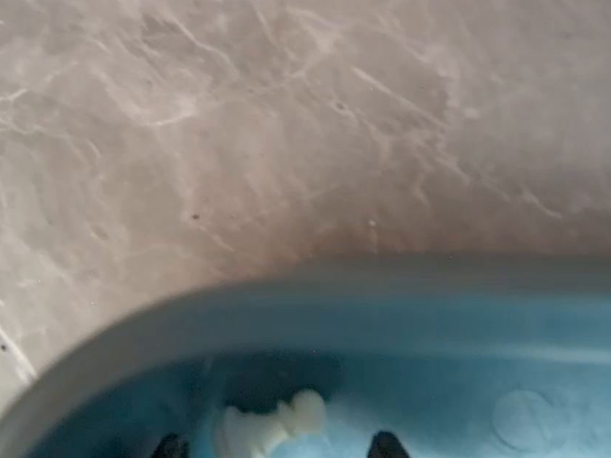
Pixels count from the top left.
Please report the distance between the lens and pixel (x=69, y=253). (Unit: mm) Approximately 125 millimetres.
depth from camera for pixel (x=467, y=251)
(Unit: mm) Approximately 106 millimetres.
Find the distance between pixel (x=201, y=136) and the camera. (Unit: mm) Approximately 113 millimetres.
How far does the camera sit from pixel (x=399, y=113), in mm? Approximately 104 millimetres.
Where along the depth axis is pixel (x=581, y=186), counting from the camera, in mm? Approximately 101 millimetres.
